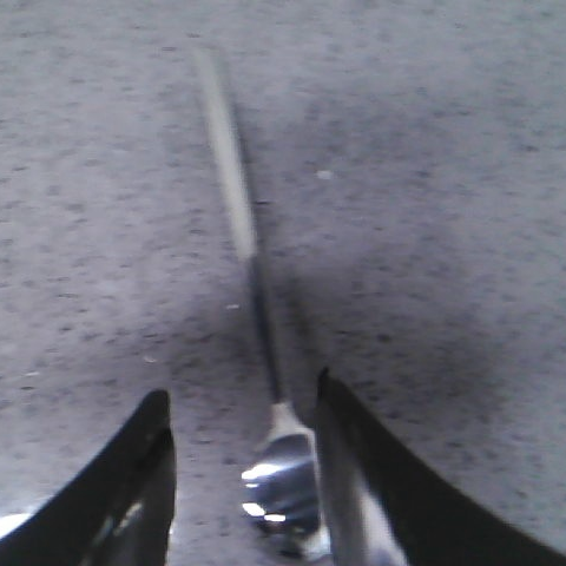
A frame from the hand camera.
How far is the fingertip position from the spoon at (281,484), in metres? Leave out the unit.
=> 0.091
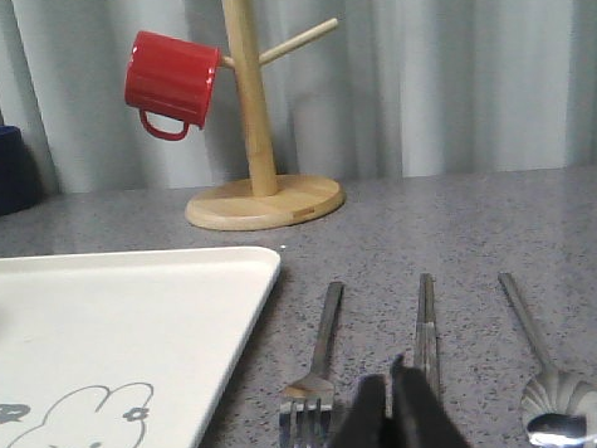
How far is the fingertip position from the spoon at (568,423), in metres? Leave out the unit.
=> 0.164
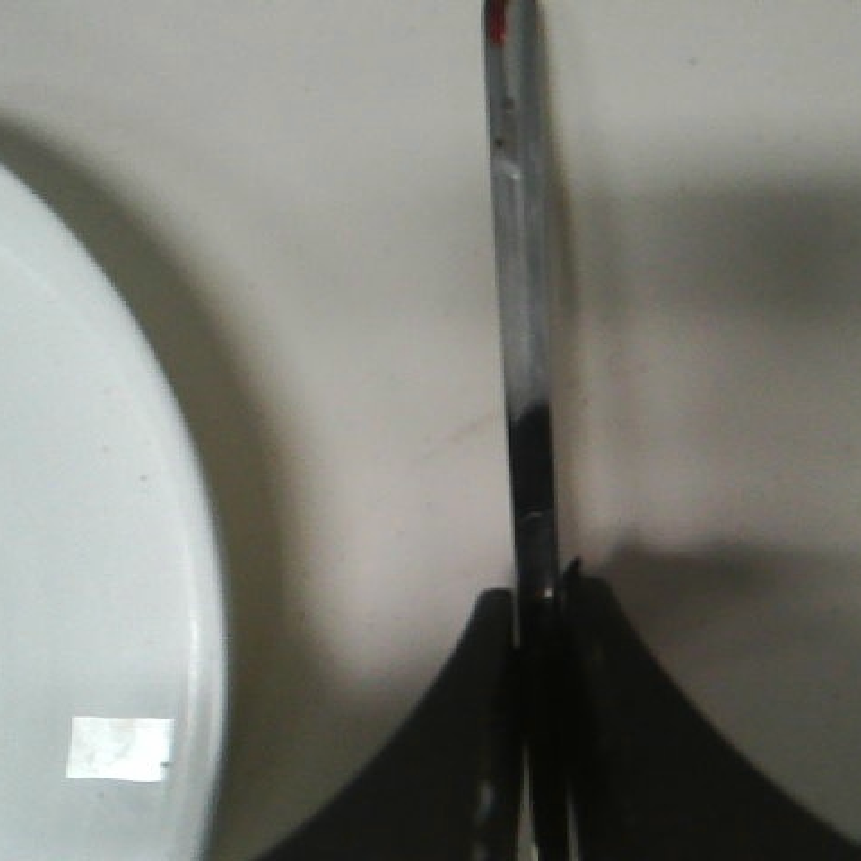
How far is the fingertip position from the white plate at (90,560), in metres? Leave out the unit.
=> 0.073
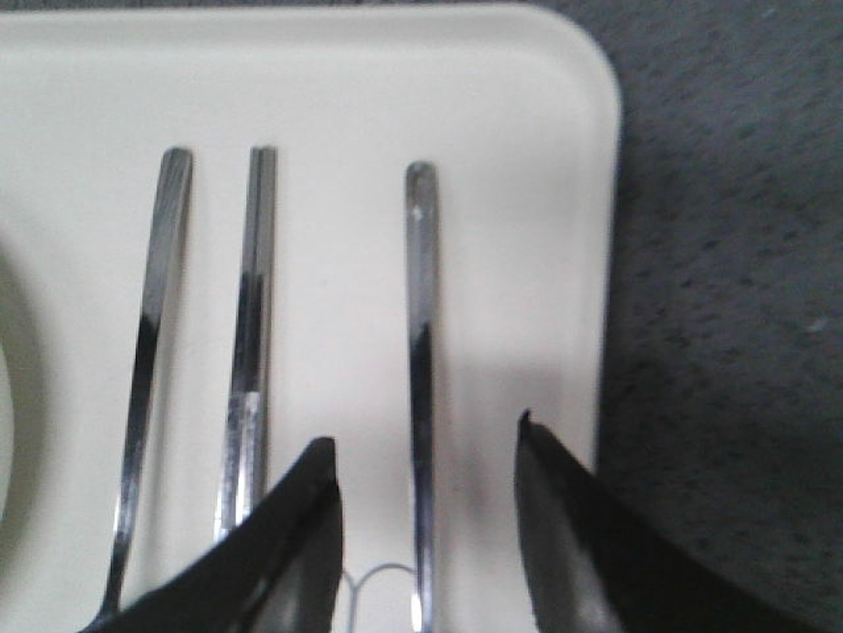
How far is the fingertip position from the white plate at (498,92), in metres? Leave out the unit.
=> 0.127
